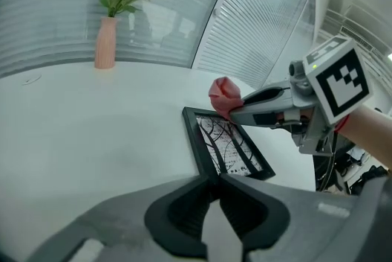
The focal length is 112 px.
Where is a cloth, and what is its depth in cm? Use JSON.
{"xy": [224, 95], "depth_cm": 17.5}
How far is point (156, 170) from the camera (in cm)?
10.4
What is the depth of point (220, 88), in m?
0.178
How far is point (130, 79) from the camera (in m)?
0.216
